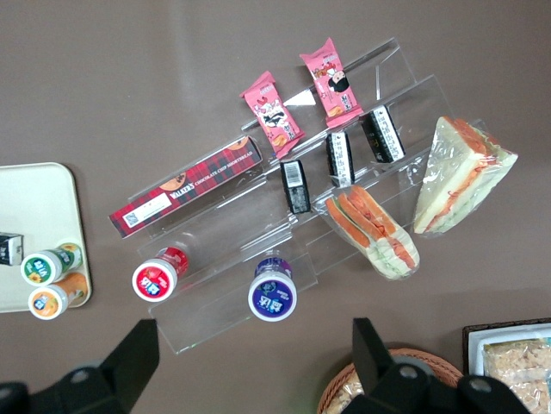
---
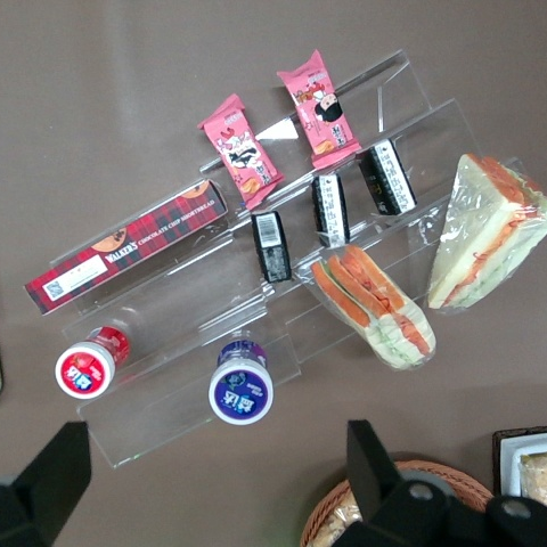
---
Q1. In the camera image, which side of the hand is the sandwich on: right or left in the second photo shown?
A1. right

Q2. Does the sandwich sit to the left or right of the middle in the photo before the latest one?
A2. right

